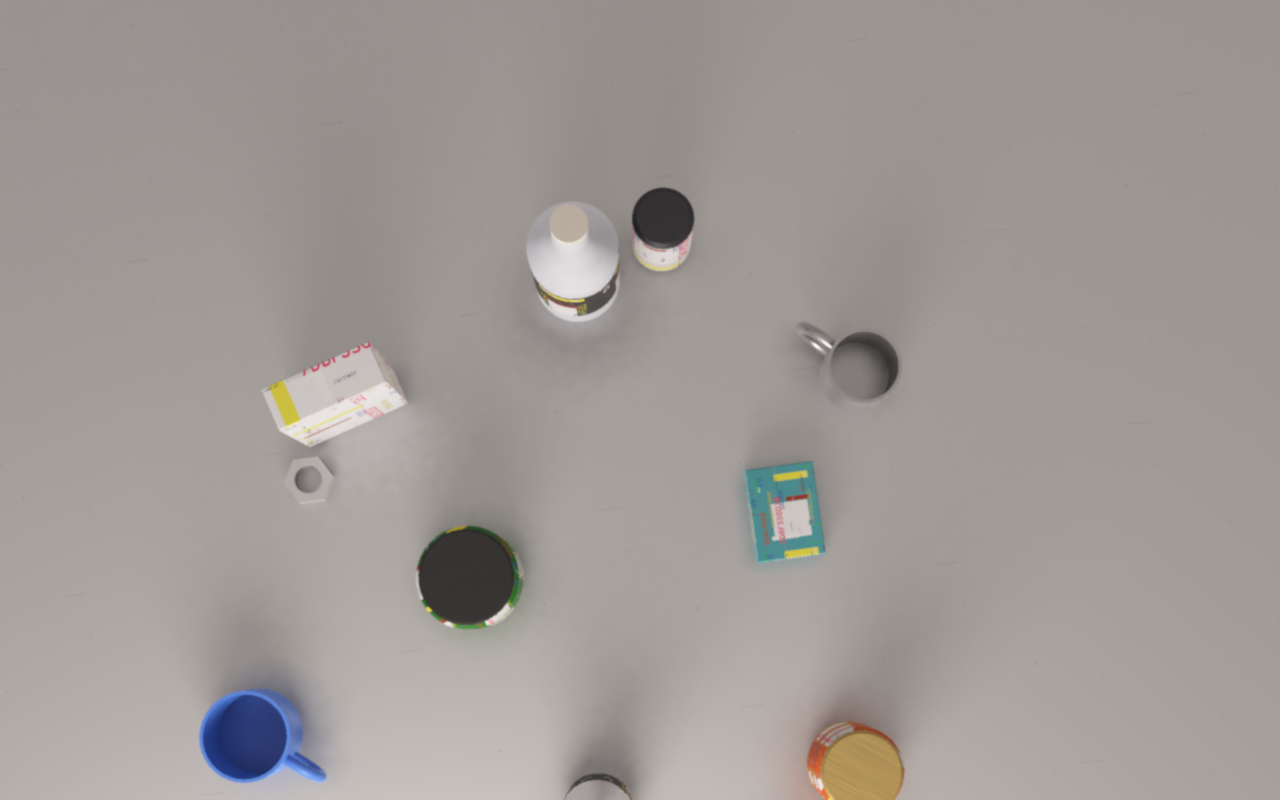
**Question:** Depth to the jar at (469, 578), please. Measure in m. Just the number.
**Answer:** 1.99

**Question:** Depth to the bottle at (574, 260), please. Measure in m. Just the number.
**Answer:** 1.89

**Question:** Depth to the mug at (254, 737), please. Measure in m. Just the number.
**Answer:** 2.08

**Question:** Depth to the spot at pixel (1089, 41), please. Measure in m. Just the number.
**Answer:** 2.14

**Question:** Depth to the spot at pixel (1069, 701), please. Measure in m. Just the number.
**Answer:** 2.09

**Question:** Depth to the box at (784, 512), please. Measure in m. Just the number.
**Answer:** 2.07

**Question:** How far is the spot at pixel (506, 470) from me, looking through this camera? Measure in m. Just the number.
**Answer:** 2.11

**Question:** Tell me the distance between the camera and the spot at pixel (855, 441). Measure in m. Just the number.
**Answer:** 2.11

